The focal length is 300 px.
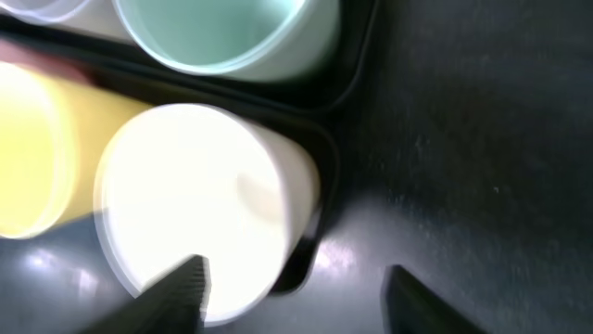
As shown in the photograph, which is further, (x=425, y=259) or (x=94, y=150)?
(x=425, y=259)

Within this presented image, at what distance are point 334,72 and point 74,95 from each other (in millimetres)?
122

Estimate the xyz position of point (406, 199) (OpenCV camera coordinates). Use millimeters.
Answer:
(60, 16, 163)

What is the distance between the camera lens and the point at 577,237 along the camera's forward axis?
0.462 ft

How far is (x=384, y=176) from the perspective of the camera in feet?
0.54

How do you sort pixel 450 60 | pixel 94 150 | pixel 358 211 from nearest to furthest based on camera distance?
pixel 94 150, pixel 450 60, pixel 358 211

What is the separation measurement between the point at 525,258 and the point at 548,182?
0.04 m

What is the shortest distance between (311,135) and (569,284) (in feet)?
0.47

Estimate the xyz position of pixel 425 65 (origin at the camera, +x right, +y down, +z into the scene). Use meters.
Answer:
(0.066, -0.053, 0.152)

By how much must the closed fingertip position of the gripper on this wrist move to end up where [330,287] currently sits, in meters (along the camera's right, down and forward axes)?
(0.020, 0.035, 0.082)

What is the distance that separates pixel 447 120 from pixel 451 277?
0.08m

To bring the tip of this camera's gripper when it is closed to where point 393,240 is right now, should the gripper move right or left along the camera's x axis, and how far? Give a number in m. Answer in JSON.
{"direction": "right", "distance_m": 0.054}

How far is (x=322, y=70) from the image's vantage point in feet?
0.55

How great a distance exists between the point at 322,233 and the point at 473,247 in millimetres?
79

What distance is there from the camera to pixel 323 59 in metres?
0.15

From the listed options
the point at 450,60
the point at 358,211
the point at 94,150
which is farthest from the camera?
the point at 358,211

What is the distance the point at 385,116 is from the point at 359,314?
0.11m

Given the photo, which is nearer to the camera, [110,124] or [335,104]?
[110,124]

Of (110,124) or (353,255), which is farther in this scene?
(353,255)

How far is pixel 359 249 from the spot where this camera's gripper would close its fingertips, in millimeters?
84

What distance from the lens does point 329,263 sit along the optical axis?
0.584ft

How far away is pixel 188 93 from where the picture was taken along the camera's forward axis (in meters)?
0.19

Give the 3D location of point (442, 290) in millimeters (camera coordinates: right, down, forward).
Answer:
(79, 65, 162)

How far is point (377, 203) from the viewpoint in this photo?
167 millimetres

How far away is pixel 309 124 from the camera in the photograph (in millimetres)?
171

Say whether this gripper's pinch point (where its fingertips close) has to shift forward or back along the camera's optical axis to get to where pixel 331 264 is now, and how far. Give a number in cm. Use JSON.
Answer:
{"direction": "forward", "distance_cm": 8.0}

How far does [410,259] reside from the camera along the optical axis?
16.5cm
